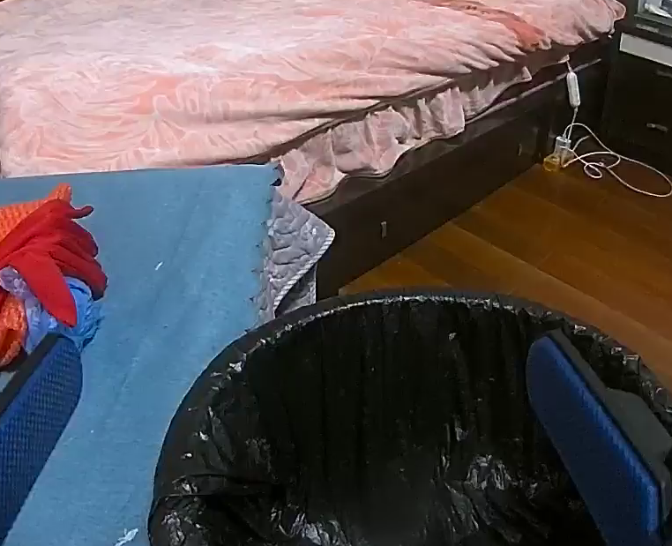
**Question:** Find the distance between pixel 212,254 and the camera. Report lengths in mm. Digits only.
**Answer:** 501

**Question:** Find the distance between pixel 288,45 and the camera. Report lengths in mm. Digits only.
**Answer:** 979

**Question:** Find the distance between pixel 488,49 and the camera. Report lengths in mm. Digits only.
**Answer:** 1179

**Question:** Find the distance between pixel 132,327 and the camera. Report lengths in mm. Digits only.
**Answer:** 424

